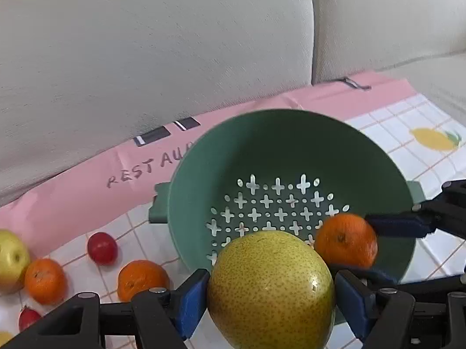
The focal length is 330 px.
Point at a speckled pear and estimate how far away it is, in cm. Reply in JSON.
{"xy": [270, 298], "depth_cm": 11.4}
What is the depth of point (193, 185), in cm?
25.6
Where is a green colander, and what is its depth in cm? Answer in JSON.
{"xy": [318, 143], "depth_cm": 29.3}
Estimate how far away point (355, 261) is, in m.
0.20
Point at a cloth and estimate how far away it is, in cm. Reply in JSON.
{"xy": [440, 168], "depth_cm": 39.1}
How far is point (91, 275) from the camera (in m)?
0.27
